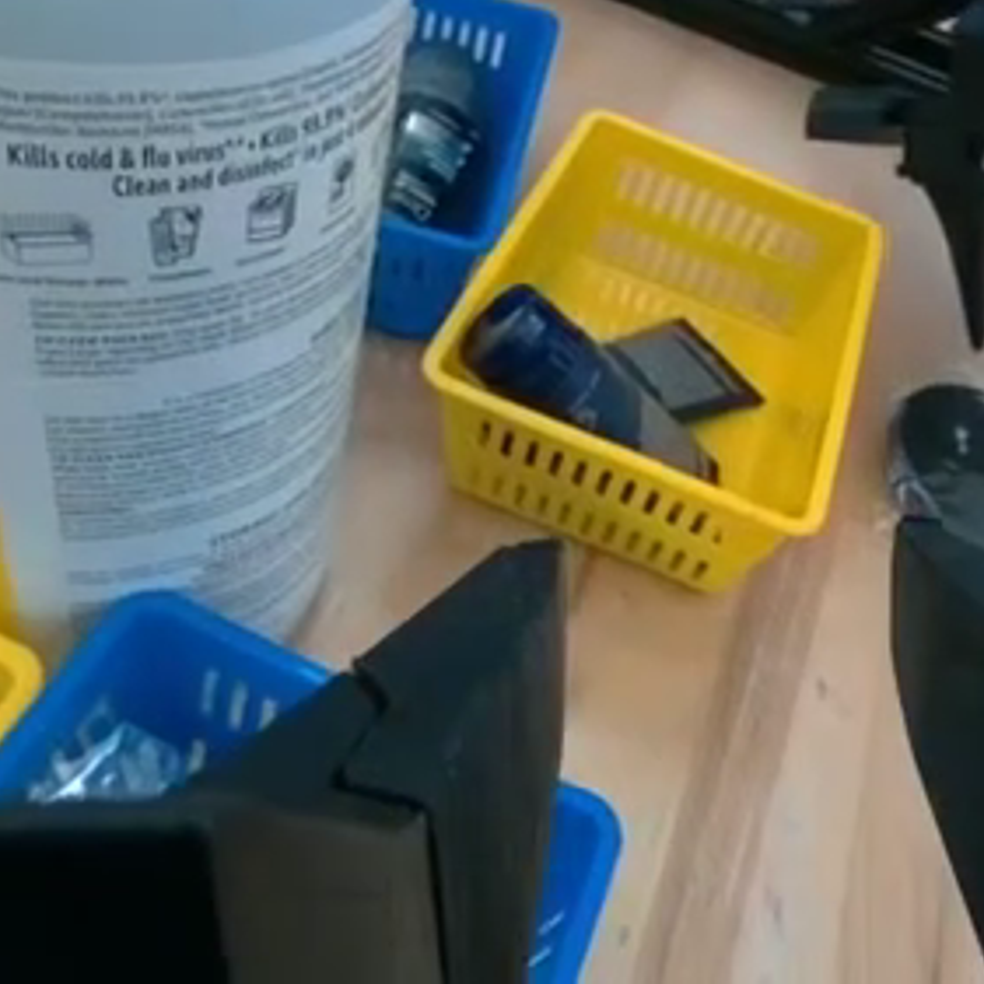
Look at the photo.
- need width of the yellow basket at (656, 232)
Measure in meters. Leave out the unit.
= 0.114
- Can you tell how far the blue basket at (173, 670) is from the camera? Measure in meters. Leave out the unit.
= 0.236
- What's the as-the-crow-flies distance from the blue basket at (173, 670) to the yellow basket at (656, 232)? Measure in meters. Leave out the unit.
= 0.237
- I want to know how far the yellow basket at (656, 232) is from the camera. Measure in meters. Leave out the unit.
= 0.415
